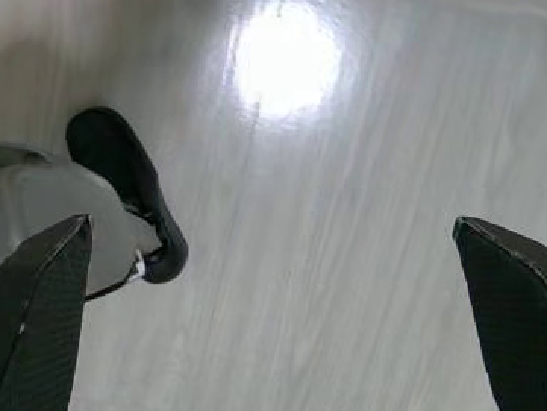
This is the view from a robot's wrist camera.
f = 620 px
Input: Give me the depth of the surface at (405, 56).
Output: Approx. 57.9 centimetres
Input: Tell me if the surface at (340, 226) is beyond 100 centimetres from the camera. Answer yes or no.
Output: No
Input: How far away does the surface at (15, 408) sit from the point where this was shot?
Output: Approx. 7.4 centimetres
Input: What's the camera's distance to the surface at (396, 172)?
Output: Approx. 61.5 centimetres
